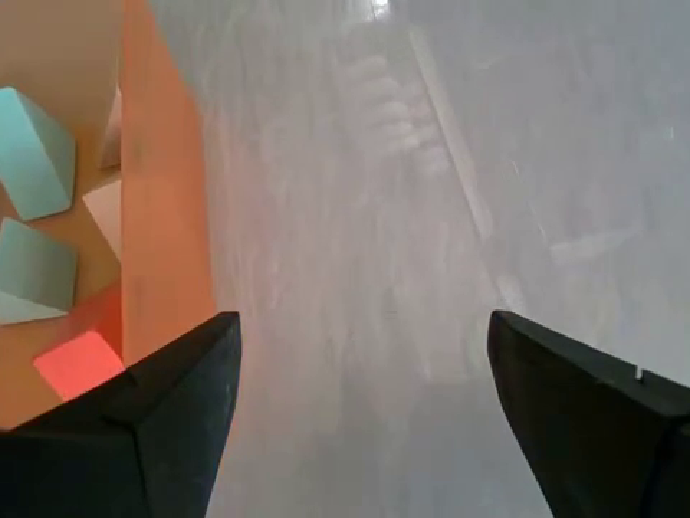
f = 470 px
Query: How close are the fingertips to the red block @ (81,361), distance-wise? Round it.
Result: 11cm
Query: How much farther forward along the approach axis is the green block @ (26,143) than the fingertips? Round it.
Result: 12cm
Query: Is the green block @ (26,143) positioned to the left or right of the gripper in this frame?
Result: left
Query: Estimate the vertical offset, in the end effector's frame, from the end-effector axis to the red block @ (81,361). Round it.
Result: down: 4cm
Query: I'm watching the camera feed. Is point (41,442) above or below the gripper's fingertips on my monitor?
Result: below
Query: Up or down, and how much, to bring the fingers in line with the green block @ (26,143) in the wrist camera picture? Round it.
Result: up: 3cm
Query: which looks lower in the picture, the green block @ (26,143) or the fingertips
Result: the fingertips
